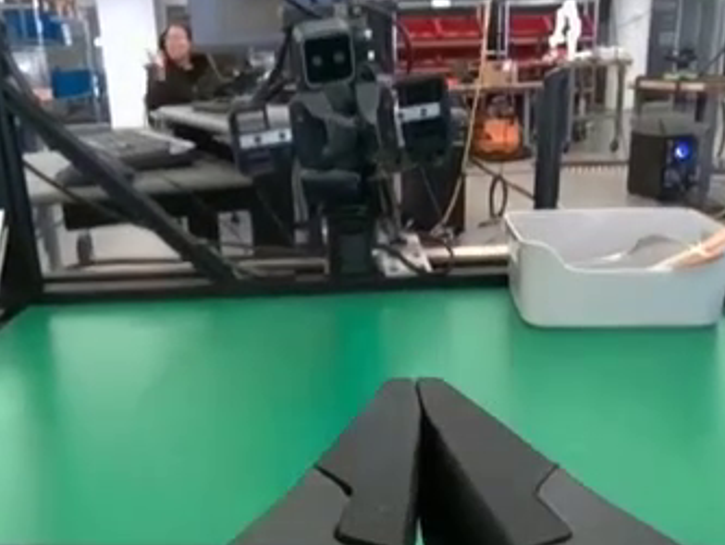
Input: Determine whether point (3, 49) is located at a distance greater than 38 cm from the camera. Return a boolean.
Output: True
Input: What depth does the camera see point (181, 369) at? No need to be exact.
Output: ~59 cm.
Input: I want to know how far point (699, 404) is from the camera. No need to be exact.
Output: ~51 cm.
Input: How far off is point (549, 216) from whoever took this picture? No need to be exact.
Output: ~75 cm.
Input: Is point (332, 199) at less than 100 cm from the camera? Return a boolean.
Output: True
